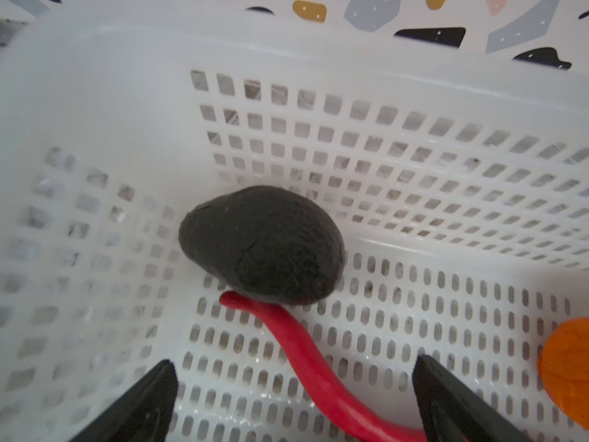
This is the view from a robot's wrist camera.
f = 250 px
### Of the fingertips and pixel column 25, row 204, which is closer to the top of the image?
pixel column 25, row 204

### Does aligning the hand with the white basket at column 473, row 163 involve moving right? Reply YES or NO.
YES

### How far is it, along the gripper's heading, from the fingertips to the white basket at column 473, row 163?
4.2cm

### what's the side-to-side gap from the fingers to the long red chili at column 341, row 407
2.6cm right

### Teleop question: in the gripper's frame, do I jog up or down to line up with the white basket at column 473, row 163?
up

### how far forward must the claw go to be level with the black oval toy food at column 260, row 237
4.3cm

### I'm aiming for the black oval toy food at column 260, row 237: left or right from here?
left

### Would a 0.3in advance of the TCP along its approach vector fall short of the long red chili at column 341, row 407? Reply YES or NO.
YES

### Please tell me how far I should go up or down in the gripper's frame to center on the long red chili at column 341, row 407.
5.0cm down

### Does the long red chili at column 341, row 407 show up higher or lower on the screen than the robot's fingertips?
lower

